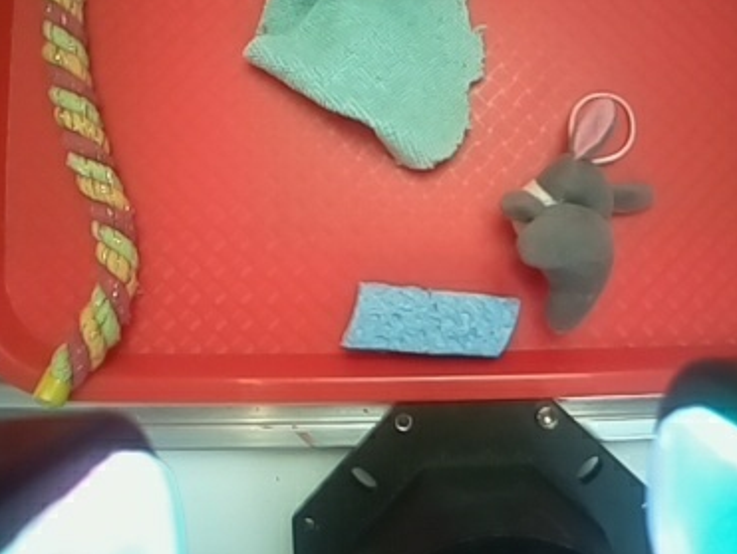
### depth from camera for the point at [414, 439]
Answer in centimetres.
27 centimetres

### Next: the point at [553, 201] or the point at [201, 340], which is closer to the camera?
the point at [553, 201]

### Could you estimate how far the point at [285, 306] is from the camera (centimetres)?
29 centimetres

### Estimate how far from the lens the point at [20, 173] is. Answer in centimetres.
30 centimetres

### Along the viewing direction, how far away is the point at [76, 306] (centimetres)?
30 centimetres

